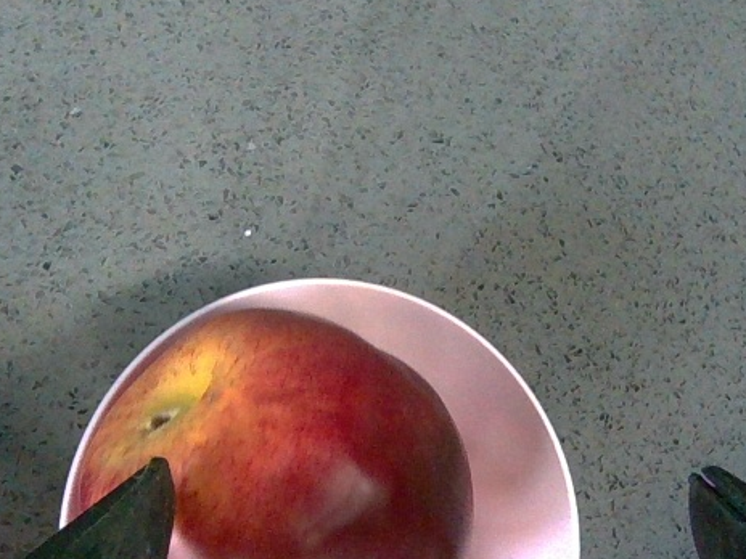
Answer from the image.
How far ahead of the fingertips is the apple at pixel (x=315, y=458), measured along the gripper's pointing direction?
0.5 cm

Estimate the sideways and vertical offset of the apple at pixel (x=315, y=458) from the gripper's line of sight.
Left by 1.7 cm and up by 0.2 cm

